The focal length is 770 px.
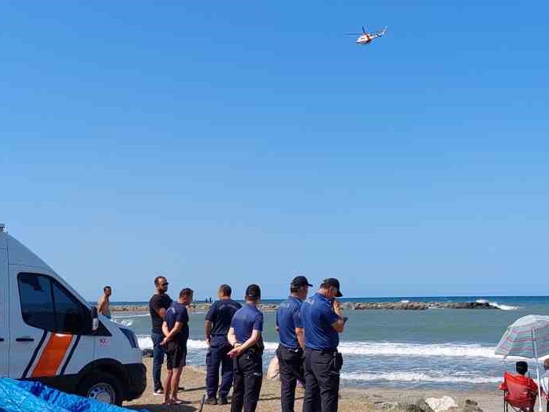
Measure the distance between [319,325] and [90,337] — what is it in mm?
3098

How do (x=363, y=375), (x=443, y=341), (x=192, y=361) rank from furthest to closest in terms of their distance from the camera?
(x=443, y=341), (x=192, y=361), (x=363, y=375)

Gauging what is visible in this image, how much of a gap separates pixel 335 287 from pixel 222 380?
4.87m

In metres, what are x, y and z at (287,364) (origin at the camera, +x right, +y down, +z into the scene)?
(0.18, 1.91, 9.47)

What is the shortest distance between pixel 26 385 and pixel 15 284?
11.4ft

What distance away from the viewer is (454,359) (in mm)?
30166

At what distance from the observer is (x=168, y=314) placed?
12.2 meters

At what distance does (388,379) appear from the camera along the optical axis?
23.6m

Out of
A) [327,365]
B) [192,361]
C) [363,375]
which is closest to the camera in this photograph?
[327,365]

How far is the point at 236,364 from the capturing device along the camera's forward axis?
32.3 feet

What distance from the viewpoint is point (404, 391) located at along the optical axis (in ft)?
65.8

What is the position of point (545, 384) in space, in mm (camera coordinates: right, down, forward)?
(4511, 2991, 12374)

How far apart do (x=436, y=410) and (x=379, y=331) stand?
4134cm

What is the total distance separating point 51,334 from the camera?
9749mm

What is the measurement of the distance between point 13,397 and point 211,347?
22.0ft

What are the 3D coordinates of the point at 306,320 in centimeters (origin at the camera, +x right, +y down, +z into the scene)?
(39, 129, 881)

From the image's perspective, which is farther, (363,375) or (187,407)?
(363,375)

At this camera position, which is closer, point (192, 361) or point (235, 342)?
point (235, 342)

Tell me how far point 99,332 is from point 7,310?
1246 millimetres

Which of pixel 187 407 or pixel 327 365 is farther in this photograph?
pixel 187 407

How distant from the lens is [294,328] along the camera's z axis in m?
9.40

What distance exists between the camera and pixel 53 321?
982 centimetres

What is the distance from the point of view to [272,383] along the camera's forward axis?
58.4 ft
